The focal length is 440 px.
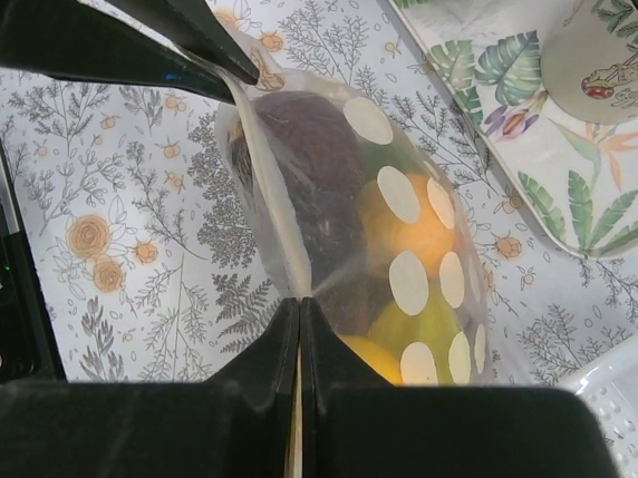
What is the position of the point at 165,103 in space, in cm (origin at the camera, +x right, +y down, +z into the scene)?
(-14.1, -12.5, 39.9)

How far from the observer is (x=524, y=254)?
357mm

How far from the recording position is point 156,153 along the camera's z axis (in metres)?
0.391

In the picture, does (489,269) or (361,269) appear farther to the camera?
(489,269)

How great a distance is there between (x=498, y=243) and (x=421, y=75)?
160mm

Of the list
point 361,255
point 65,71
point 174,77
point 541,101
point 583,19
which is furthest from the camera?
point 541,101

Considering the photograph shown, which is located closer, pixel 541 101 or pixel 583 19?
pixel 583 19

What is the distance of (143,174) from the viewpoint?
15.29 inches

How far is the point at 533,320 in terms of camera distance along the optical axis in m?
0.348

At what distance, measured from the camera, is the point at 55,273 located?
0.378 meters

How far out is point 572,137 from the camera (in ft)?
1.198

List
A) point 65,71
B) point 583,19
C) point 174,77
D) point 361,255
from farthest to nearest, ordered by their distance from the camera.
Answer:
point 583,19, point 361,255, point 174,77, point 65,71

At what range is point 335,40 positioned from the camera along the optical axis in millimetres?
399

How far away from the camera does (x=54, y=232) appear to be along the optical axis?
384 millimetres

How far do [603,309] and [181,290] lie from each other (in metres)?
0.342

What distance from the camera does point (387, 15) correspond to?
0.400 m

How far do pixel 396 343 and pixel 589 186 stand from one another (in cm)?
26.5

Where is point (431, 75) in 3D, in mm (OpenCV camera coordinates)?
(97, -143, 388)

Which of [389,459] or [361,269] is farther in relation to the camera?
[361,269]

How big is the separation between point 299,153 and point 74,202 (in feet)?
0.946

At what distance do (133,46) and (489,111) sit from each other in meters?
0.318

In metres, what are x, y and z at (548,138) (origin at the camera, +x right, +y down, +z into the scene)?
(0.188, -0.082, 0.366)

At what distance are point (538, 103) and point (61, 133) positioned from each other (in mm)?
424
